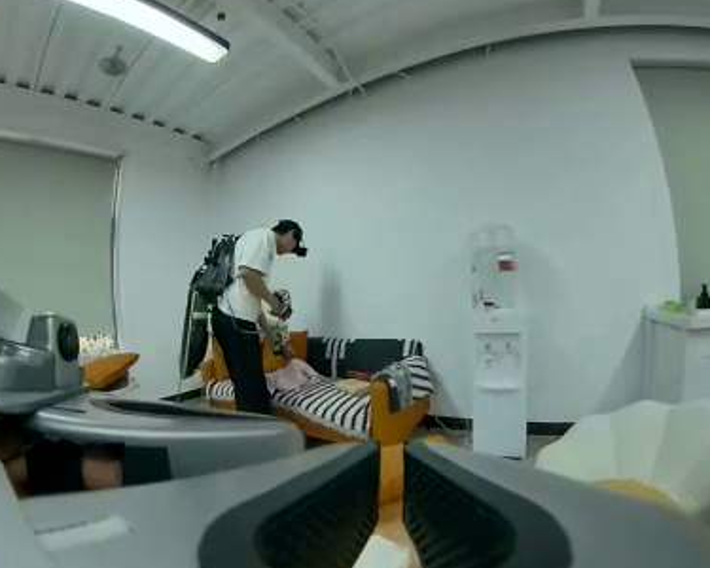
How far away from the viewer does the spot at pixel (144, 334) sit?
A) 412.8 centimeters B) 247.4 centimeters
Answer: B) 247.4 centimeters
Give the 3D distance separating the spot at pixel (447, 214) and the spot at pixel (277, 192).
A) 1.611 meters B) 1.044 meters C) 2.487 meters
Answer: A) 1.611 meters
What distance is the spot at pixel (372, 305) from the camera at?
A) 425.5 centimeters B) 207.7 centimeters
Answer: B) 207.7 centimeters
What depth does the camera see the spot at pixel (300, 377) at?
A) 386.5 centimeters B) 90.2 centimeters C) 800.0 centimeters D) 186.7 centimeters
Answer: D) 186.7 centimeters
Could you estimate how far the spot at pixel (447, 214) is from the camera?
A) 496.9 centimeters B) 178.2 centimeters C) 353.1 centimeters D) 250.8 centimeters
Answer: B) 178.2 centimeters
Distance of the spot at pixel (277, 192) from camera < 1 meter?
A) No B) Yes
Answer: A) No
